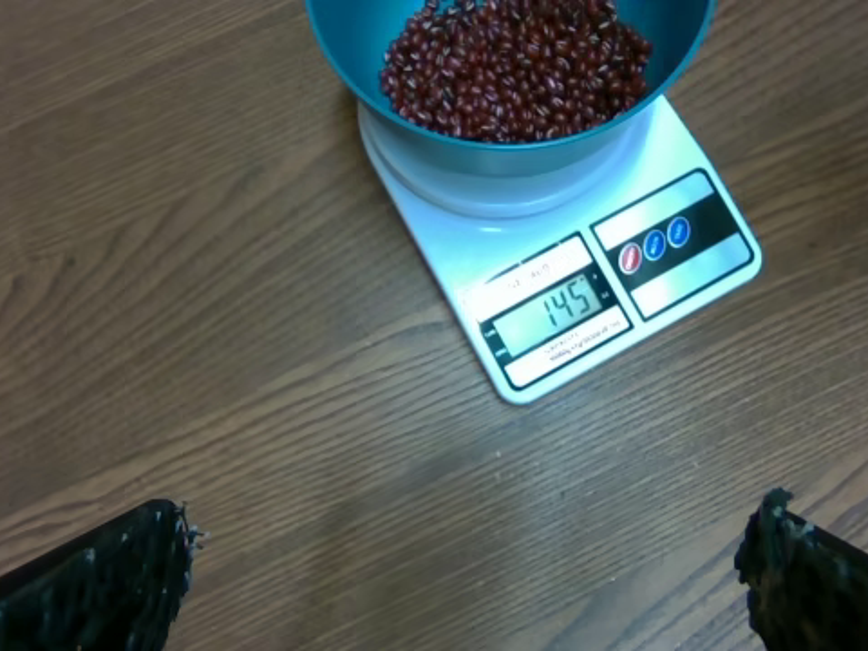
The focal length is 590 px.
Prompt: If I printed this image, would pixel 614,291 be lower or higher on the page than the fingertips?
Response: higher

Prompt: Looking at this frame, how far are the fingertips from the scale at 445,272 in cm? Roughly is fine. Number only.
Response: 21

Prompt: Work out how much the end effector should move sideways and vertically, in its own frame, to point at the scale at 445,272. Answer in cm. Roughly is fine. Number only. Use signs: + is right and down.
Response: -1, 3

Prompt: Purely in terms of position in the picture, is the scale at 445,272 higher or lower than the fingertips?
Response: higher

